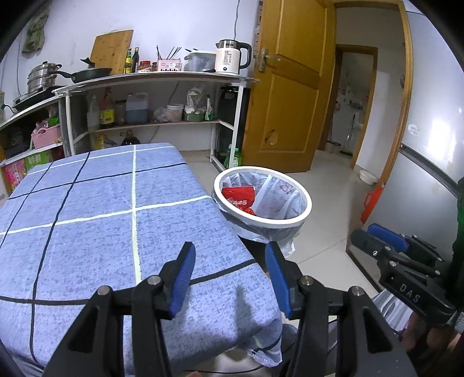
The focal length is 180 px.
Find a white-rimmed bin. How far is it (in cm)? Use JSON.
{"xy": [282, 204], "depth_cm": 50.4}
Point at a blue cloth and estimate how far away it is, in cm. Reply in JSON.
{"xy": [89, 204], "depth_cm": 25.8}
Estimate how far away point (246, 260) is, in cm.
21.7
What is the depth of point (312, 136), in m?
1.437
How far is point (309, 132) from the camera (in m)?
1.394
